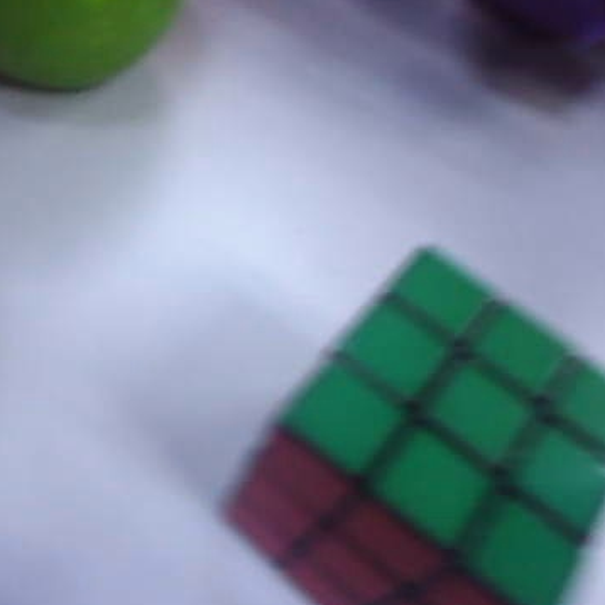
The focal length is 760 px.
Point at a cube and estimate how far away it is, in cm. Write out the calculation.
Position in the image: (425, 489)
Endpoints: (308, 380), (573, 578)
Size in pixels = √((573 - 308)² + (578 - 380)²) = 331 px
Real size ≈ 5.6 cm
Distance from the camera = focal length · real size / size in pixels = 760 · 5.6 / 331 = 12.9 cm
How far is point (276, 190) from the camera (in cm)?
23.1
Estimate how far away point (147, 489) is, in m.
0.175
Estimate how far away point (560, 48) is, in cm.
31.0
